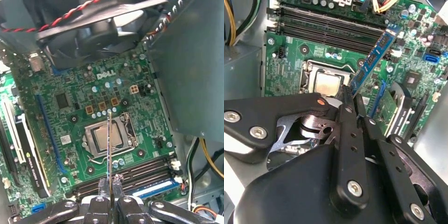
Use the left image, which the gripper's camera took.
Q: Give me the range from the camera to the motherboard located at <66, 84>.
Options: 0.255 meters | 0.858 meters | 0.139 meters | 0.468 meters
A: 0.255 meters
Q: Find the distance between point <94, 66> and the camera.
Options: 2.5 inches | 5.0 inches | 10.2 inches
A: 10.2 inches
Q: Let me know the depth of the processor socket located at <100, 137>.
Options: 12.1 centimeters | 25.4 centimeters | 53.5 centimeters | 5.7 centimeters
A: 25.4 centimeters
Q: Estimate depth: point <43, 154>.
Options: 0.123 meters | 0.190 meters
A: 0.190 meters
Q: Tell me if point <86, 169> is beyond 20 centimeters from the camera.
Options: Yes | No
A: Yes
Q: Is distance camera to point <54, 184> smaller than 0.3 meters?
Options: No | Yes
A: Yes
